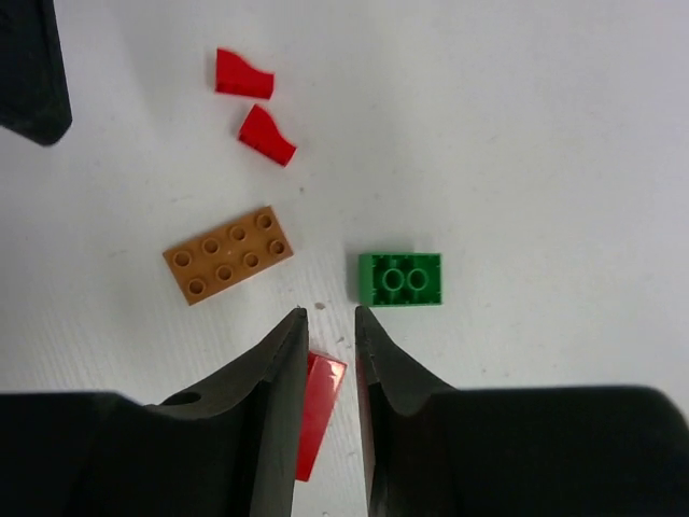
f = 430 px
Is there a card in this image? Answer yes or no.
No

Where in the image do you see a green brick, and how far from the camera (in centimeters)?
(401, 278), 25.0 cm

